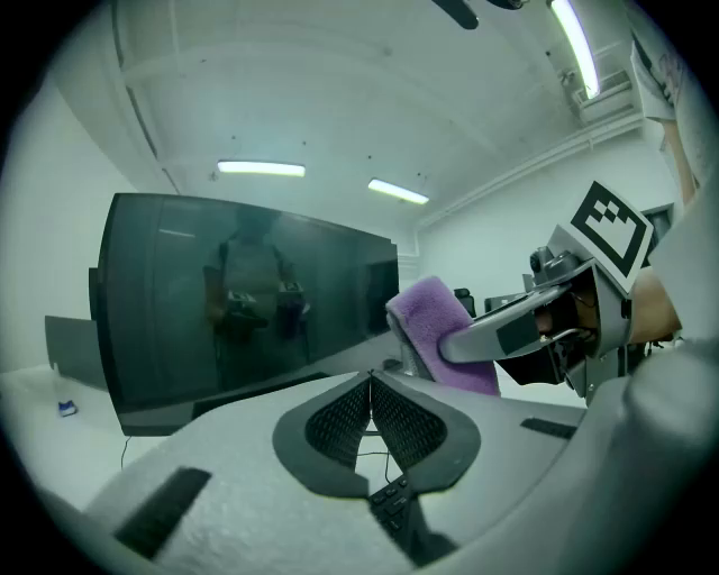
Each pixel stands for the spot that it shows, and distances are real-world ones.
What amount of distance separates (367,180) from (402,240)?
174.2 cm

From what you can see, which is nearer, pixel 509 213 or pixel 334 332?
pixel 334 332

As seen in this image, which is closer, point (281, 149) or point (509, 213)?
point (281, 149)

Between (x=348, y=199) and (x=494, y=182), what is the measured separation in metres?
2.85

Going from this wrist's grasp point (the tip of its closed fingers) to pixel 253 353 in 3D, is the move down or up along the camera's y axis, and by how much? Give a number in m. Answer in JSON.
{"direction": "down", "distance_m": 0.051}

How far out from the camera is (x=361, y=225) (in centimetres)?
401.8

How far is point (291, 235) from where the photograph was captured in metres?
0.28

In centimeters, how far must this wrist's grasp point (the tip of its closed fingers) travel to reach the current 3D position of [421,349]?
4.8

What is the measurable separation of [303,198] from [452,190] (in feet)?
10.68

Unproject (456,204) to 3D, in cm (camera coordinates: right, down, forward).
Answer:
(184.9, -166.9, 302.0)

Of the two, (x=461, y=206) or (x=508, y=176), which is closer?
(x=508, y=176)

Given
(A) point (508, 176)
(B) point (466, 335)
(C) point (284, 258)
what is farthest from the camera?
(A) point (508, 176)

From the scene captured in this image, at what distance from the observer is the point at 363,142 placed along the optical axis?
214.6 centimetres

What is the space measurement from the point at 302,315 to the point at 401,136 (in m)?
3.00

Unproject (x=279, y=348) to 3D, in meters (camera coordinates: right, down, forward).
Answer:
(-0.144, 0.103, 0.257)

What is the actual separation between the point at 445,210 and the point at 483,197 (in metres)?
0.83

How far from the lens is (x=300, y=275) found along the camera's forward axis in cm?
29.2

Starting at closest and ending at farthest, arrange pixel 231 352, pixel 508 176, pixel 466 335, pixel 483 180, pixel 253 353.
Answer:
pixel 466 335 < pixel 231 352 < pixel 253 353 < pixel 508 176 < pixel 483 180

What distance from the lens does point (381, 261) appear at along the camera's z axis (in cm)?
43.3

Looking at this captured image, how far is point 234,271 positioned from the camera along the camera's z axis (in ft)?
0.72

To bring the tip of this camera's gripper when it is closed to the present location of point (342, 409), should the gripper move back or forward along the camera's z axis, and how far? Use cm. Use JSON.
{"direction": "back", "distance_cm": 3.6}

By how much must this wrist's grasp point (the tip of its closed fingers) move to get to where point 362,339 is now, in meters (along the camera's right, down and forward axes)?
(-0.015, 0.066, 0.264)

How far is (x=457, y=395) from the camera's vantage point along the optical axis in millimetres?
66

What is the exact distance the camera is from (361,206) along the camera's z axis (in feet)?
12.26

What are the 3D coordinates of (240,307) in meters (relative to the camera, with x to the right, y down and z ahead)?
(-0.189, 0.031, 0.224)

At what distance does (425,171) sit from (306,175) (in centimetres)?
223.1

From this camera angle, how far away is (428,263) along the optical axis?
4.11 metres
